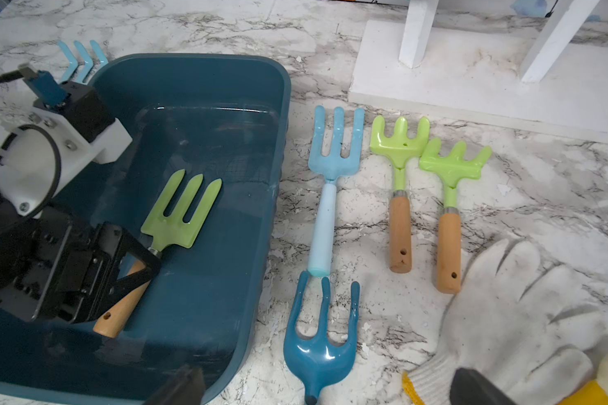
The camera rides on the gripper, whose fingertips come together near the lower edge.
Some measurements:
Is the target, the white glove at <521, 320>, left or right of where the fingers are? I'd say right.
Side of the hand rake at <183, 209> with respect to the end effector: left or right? Pretty sure it's left.
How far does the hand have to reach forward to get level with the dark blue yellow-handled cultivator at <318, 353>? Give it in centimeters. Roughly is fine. About 13 cm.
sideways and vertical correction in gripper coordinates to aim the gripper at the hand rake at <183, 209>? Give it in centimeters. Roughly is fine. In the end effector's frame, pointing the fingers straight at the hand rake at <183, 209> calls for a shift of 17 cm left and 4 cm down.
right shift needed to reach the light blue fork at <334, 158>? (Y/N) Y
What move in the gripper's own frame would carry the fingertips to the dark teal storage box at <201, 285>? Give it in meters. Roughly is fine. Move the gripper 0.13 m left, 0.09 m down and 0.18 m forward.
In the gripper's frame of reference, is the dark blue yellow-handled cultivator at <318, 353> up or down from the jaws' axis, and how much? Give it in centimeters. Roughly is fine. It's 13 cm down in the gripper's frame.
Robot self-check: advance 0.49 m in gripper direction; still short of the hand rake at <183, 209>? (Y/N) N
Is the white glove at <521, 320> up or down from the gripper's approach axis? In the gripper frame, pointing straight at the white glove at <521, 320> requires the gripper to move down.
